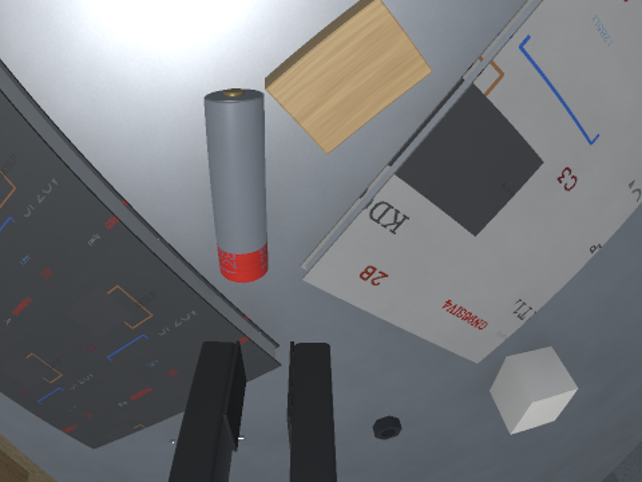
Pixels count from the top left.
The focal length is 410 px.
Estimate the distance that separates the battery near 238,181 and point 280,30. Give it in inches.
1.9 inches

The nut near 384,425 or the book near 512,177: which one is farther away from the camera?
The nut

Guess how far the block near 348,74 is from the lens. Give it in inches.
4.3 inches

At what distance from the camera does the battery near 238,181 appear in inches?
4.8 inches

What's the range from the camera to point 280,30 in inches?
4.5 inches

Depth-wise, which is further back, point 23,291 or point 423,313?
Point 423,313

